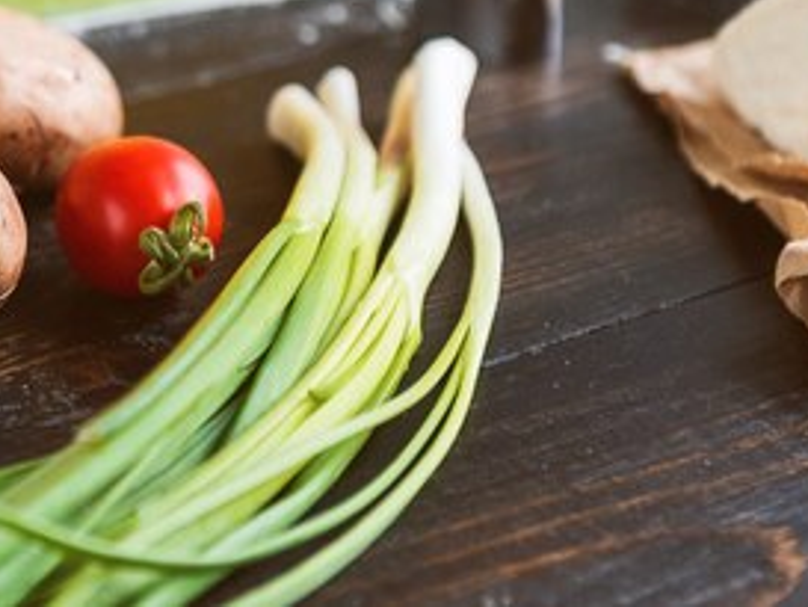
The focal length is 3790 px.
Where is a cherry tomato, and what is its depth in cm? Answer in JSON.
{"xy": [140, 217], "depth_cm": 67.2}
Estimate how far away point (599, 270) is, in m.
0.696
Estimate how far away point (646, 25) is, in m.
0.812
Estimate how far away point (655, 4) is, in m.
0.824
